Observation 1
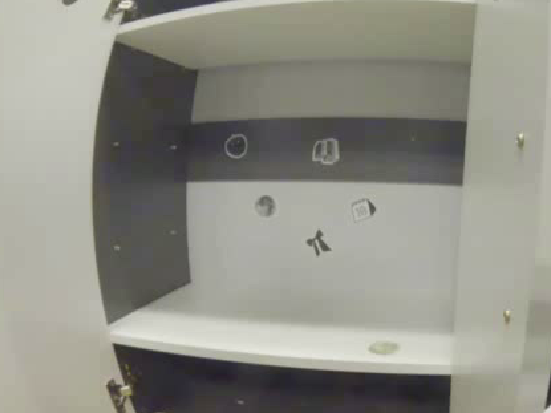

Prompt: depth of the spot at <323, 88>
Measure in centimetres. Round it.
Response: about 67 cm

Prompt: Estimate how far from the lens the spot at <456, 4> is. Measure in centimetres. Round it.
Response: about 39 cm

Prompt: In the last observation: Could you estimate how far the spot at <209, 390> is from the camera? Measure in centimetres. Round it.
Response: about 74 cm

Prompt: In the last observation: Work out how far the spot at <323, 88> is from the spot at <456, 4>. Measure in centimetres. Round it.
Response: about 30 cm

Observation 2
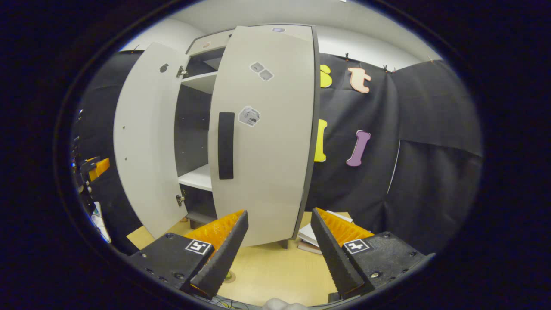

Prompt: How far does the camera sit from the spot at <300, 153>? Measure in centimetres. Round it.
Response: about 37 cm

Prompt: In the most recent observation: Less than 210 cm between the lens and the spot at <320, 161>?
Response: yes

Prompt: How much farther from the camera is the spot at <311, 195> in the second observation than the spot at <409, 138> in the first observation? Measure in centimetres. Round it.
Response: 38 cm

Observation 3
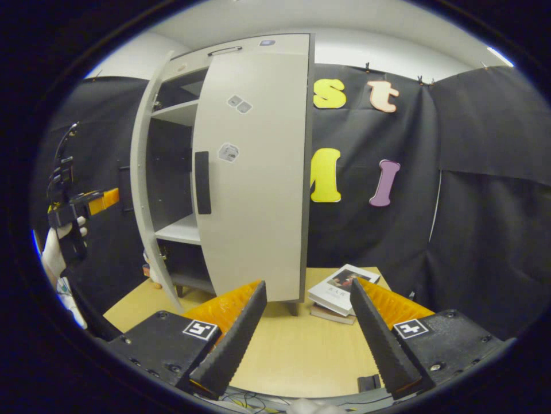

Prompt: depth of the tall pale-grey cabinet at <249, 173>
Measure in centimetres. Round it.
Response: about 40 cm

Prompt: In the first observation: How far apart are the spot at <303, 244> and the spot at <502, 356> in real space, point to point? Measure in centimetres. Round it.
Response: about 51 cm

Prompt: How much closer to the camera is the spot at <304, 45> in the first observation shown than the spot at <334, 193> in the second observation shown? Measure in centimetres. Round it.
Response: 37 cm

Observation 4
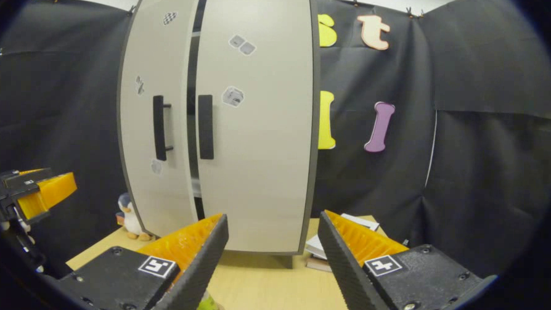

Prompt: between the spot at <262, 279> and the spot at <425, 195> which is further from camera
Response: the spot at <425, 195>

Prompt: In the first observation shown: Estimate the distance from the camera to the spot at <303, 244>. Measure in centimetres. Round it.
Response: about 69 cm

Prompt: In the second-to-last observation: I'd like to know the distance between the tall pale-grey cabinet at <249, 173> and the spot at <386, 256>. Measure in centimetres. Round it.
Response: about 105 cm

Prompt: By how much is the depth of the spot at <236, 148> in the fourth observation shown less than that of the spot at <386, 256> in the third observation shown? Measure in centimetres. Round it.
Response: 56 cm

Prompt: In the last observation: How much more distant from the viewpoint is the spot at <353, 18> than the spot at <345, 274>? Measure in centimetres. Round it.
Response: about 69 cm

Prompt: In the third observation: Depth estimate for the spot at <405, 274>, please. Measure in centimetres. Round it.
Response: about 95 cm

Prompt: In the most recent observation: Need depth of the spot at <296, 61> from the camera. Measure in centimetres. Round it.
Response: about 36 cm

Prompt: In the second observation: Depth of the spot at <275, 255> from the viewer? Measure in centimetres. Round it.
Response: about 48 cm

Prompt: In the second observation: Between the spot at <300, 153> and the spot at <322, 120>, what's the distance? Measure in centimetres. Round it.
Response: about 63 cm

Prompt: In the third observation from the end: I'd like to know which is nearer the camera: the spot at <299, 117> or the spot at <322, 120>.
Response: the spot at <299, 117>

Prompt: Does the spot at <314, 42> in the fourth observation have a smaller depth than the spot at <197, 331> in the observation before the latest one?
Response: no

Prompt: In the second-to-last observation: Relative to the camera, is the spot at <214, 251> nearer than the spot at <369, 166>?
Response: yes

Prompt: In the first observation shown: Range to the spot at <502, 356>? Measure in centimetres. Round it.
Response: about 19 cm

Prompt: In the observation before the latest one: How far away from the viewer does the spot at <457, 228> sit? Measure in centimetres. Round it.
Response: about 62 cm

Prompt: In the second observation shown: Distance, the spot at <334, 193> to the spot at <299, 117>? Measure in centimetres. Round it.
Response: about 86 cm

